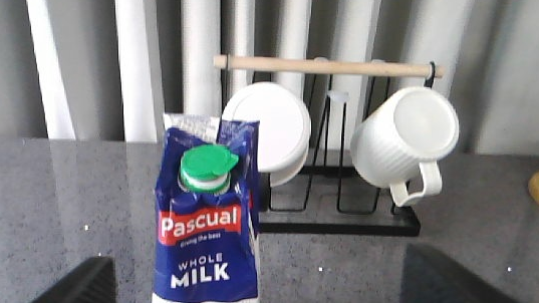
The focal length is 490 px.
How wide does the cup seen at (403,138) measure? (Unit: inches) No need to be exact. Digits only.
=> 5
